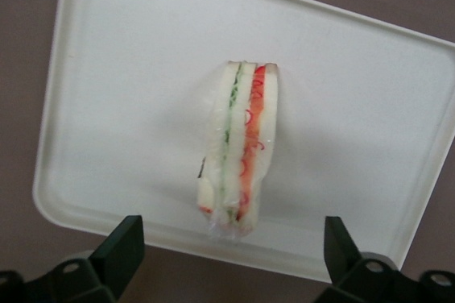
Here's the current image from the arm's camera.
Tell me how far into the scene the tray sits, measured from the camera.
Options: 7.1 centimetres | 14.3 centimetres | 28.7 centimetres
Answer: 28.7 centimetres
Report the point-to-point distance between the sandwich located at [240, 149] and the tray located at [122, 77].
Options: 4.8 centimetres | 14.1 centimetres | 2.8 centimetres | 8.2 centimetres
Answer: 14.1 centimetres
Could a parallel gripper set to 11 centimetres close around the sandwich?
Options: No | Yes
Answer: Yes
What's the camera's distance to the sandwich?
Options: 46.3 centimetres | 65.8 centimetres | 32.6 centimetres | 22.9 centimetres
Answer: 22.9 centimetres
